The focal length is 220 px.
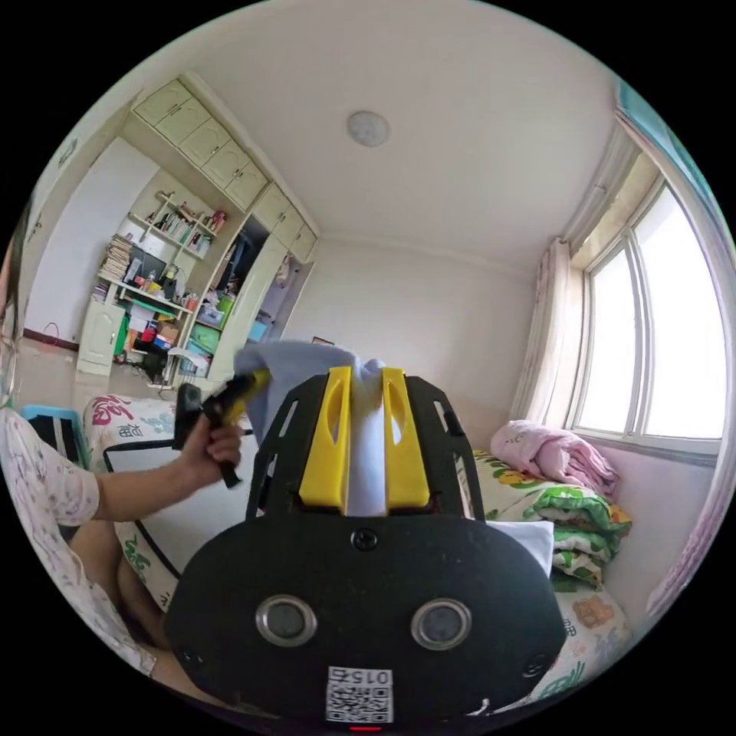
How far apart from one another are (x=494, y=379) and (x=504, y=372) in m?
0.181

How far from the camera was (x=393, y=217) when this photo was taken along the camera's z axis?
2.983m

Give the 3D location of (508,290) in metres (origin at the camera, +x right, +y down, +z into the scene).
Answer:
(2.225, -1.299, 2.892)

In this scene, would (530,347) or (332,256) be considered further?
(332,256)

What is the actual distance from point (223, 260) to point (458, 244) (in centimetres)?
370.3

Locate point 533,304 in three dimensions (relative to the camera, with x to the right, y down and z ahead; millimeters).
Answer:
(2597, -1073, 2751)

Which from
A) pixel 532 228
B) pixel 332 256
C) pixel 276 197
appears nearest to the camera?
pixel 532 228

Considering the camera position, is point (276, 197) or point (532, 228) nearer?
point (532, 228)

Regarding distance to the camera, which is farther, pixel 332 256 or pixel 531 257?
pixel 332 256

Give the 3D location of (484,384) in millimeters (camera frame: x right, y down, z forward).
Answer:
(1631, 164, 2797)

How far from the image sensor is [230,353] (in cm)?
302.6

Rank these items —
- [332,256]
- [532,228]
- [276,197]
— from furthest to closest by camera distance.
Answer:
[332,256] → [276,197] → [532,228]

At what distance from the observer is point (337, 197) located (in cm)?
286.2

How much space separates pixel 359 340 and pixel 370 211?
2.190 m

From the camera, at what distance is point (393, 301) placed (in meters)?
3.342

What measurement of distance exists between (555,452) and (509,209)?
9.559 feet

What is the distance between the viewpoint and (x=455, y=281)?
3142 mm

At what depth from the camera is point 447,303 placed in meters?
3.119

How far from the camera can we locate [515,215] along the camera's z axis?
1989mm

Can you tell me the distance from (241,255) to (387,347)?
9.361ft

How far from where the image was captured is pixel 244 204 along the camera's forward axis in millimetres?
2439

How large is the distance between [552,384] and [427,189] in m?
2.812

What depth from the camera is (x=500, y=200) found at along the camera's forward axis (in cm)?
189.6
